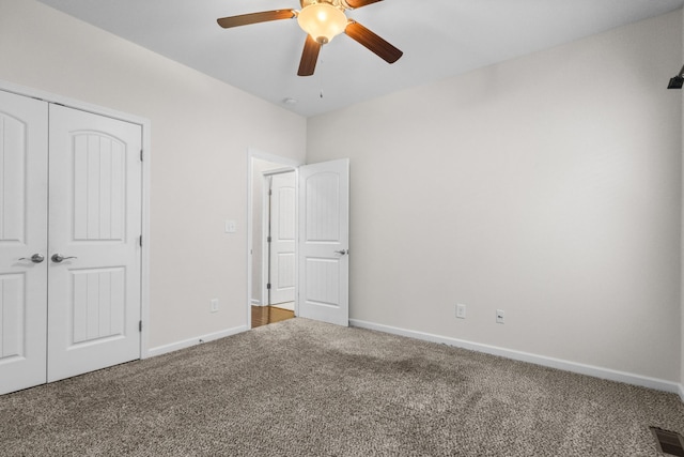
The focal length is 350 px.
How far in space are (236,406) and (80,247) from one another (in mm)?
1719

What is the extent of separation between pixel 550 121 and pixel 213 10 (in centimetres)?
281

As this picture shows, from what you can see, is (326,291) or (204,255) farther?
(326,291)

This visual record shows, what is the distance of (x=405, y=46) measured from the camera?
2988 millimetres

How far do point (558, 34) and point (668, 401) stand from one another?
2769 mm

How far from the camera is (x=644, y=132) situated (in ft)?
8.62

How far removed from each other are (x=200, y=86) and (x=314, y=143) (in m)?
1.61

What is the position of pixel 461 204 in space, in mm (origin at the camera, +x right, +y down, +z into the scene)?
(1175, -232, 3490)

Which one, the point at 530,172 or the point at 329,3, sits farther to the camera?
the point at 530,172

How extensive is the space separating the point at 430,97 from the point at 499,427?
3.02m

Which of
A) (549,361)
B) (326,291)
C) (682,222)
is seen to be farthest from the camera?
(326,291)

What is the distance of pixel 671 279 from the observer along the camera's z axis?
8.27 feet

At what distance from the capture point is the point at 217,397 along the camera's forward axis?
7.75ft

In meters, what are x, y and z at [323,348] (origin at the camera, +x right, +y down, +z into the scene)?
(-0.18, 1.15, 3.40)

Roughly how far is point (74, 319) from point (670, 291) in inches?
173

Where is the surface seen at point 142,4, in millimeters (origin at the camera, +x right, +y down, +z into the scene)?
(-1404, -1573, 2492)

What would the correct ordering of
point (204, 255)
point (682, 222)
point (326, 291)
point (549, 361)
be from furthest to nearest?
point (326, 291) → point (204, 255) → point (549, 361) → point (682, 222)

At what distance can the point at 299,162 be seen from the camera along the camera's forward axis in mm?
4699

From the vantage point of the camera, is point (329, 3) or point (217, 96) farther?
point (217, 96)

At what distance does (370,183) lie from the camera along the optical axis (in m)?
4.16

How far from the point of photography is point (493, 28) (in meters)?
2.73

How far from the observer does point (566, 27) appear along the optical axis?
8.89 feet

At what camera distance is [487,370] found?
2867mm
